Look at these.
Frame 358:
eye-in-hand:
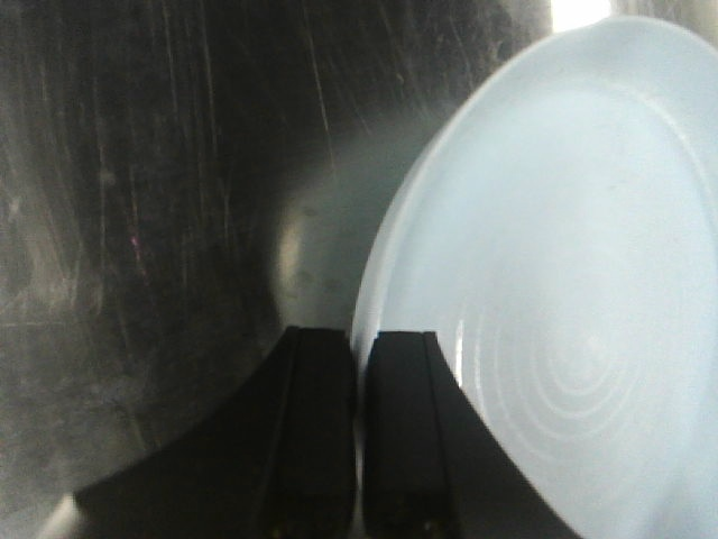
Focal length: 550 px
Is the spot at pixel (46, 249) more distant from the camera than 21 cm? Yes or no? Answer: no
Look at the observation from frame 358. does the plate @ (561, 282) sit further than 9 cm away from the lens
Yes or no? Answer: yes
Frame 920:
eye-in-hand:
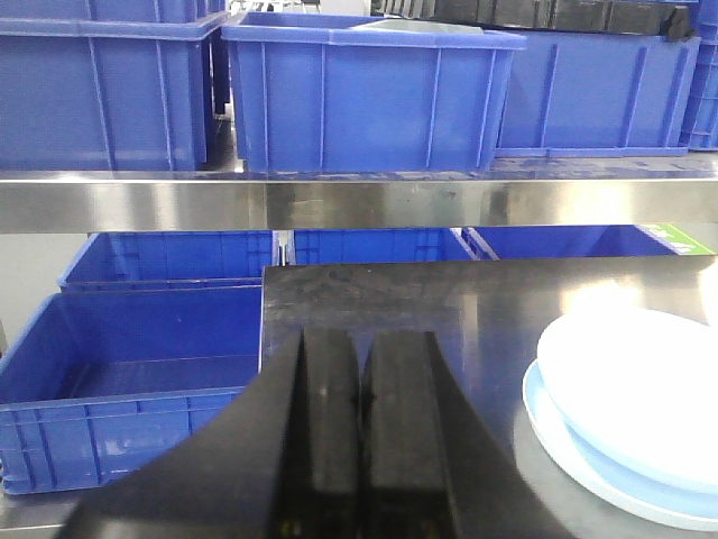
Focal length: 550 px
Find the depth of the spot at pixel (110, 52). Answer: That's 57.2 cm.
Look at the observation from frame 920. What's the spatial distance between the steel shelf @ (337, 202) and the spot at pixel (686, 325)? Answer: Close to 35.0 cm.
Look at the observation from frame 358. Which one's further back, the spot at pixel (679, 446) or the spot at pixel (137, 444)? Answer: Farther: the spot at pixel (679, 446)
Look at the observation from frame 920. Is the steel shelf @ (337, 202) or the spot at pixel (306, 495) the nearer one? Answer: Closer: the spot at pixel (306, 495)
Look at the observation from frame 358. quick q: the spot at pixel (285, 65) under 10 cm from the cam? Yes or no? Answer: no
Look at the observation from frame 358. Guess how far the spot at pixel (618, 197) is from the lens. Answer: It's about 16.7 cm away.
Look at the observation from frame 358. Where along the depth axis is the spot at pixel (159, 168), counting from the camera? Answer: I'd say 15.4 cm.
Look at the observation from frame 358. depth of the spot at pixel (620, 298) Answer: About 17.3 cm.
